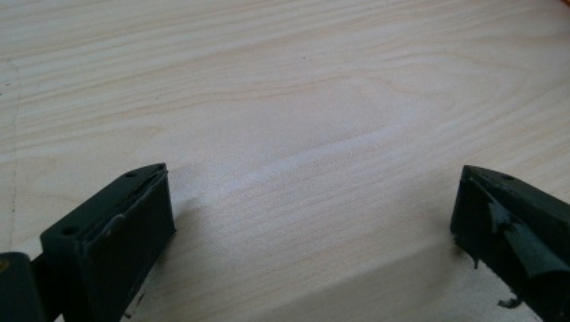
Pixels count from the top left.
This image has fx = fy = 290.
For this image, determine the depth of the spot at pixel (x=94, y=57). Answer in cm. About 15.3 cm
From the camera, how far is the spot at pixel (x=49, y=121)? Answer in cm. About 13.6 cm
dist the spot at pixel (x=250, y=69) to the spot at pixel (x=94, y=57)? Answer in cm. About 8.3 cm
Camera-to-spot at pixel (x=230, y=185) range? Answer in cm. About 12.5 cm
Tell me the distance from the viewpoint to the spot at pixel (x=47, y=183). Answer in cm. About 12.4 cm
Find the depth of the spot at pixel (x=315, y=75). Answer in cm. About 15.0 cm
Tell me the distance from the viewpoint to the spot at pixel (x=250, y=69). Answer in cm. About 15.1 cm
